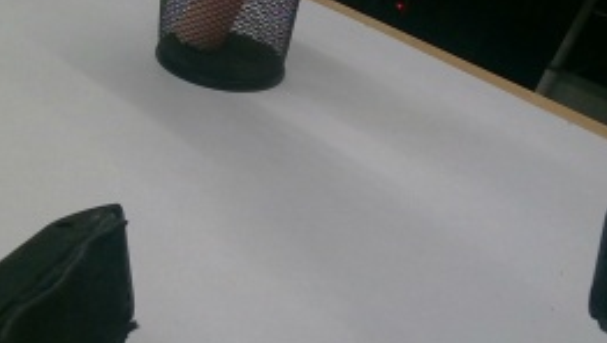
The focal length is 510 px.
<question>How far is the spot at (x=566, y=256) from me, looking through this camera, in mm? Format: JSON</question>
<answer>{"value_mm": 239}</answer>
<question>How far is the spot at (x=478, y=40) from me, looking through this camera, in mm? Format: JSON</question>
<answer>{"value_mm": 1706}</answer>
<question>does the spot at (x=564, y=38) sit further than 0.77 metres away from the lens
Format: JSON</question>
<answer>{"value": true}</answer>
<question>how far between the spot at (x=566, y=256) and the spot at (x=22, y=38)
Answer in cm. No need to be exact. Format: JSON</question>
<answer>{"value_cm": 32}</answer>
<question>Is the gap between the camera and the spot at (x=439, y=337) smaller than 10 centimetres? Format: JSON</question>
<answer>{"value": false}</answer>
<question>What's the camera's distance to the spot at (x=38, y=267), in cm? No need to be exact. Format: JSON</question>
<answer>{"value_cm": 7}</answer>
